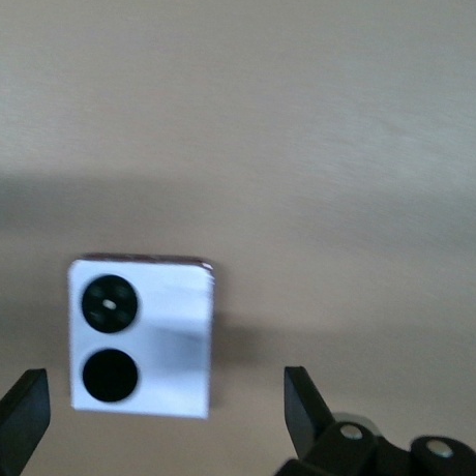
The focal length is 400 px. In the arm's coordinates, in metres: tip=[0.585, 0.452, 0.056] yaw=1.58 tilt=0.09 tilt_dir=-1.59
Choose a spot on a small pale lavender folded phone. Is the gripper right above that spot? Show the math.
Small pale lavender folded phone: pixel (141, 336)
Going straight down, the gripper lands at: (179, 334)
Offset right in the image ~ -0.020 m
Offset up in the image ~ -0.002 m
Image right, in the arm's axes = (cos(yaw), sin(yaw)) = (cos(1.58), sin(1.58)) = (-0.009, 1.000)
Image up, in the arm's axes = (-sin(yaw), cos(yaw)) = (-1.000, -0.009)
Move = offset right * image right + offset up * image up = -0.020 * (-0.009, 1.000) + (-0.002) * (-1.000, -0.009) = (0.002, -0.020) m
New position = tip + move = (0.585, 0.452) + (0.002, -0.020) = (0.587, 0.432) m
Length of the move = sqrt(0.002**2 + (-0.020)**2) = 0.02010 m
Lined up (within 0.02 m)? 0.02010 >= 0.02, so no
